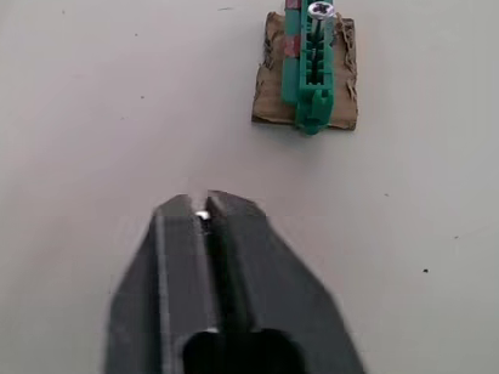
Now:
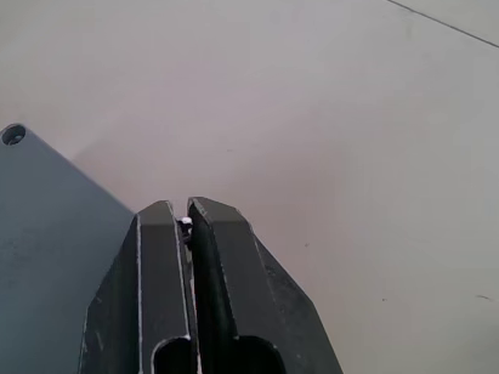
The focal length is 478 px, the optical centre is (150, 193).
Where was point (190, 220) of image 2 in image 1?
on the gripper
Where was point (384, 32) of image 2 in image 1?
out of view
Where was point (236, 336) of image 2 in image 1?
on the gripper
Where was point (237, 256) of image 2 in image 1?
on the gripper
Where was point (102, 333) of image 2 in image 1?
on the gripper
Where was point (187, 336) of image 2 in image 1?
on the gripper
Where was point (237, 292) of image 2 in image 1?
on the gripper
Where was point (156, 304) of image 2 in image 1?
on the gripper
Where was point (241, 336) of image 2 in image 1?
on the gripper
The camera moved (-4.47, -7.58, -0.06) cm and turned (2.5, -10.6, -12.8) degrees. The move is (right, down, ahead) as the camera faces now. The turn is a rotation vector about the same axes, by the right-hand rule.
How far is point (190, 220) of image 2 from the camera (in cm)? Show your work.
In image 1: it moves with the camera, so can't triangulate
Estimated depth: about 9.6 cm
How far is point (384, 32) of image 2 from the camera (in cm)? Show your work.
In image 1: out of view, so can't triangulate
Estimated depth: about 21.5 cm
